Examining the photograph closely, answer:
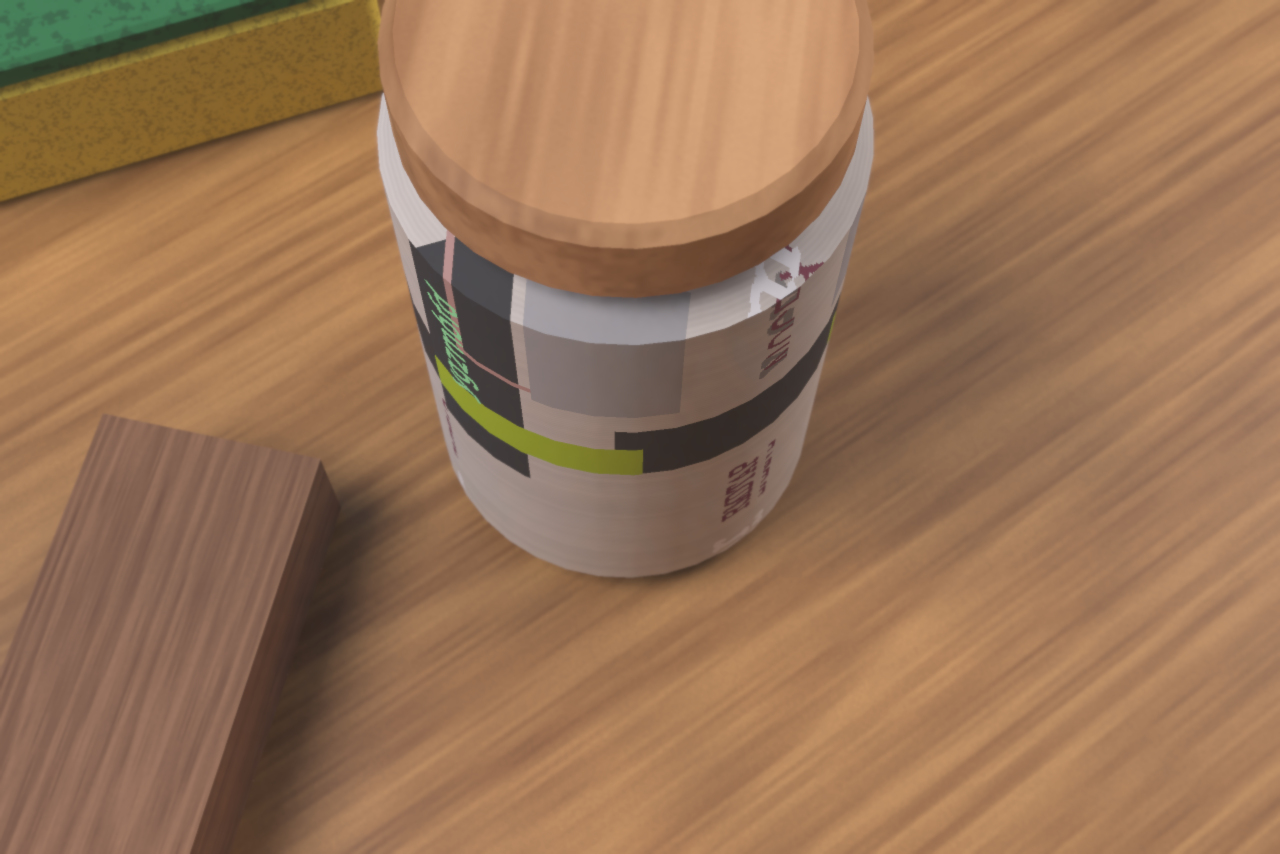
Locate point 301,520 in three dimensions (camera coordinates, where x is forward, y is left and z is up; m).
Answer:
(0.257, 0.054, -0.015)

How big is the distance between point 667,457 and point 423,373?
8.0 cm

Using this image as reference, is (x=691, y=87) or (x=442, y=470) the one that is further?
(x=442, y=470)

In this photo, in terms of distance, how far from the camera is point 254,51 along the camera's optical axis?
29.2 centimetres

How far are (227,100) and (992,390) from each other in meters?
0.152

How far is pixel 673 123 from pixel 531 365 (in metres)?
0.038

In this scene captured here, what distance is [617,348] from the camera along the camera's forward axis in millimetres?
194

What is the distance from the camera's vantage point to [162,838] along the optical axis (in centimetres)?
23.5

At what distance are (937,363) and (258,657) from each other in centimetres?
13.1

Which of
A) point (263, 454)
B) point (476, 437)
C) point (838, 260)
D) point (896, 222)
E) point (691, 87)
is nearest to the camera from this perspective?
point (691, 87)

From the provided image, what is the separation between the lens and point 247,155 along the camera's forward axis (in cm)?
31.0

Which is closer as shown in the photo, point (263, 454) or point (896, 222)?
point (263, 454)

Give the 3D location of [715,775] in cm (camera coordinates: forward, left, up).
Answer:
(26.1, -1.2, -5.7)

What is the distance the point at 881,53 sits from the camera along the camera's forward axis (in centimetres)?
32.2

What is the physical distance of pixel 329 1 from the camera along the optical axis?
11.37 inches

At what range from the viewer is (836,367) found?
292mm

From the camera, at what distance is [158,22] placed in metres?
0.278
